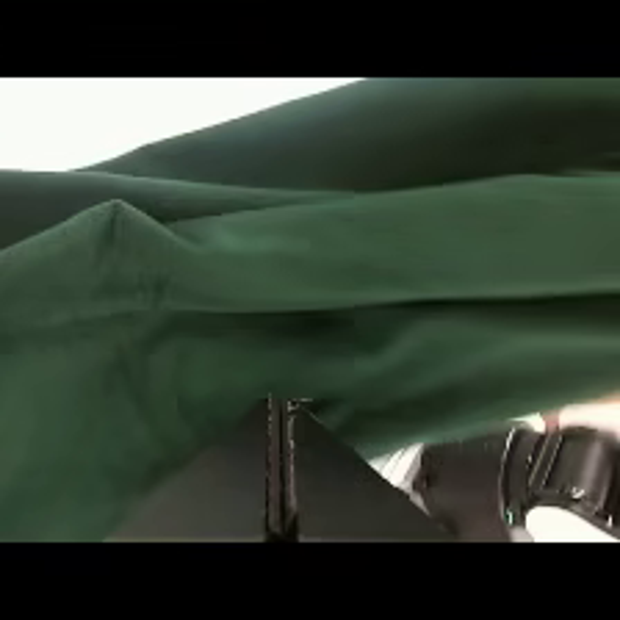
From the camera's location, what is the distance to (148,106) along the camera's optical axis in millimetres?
335

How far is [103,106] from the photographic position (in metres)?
0.315

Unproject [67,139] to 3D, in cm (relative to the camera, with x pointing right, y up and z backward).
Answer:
(-9.9, 8.2, -29.9)

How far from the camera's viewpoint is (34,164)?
0.939ft

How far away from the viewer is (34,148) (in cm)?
28.7

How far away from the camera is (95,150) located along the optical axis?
310 millimetres

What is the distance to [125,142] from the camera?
0.324 m

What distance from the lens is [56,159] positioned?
0.295 metres

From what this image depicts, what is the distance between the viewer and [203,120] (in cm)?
36.0

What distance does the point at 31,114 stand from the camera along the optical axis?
0.937 feet

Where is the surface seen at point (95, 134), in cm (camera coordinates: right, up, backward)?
(-9.0, 8.7, -31.0)
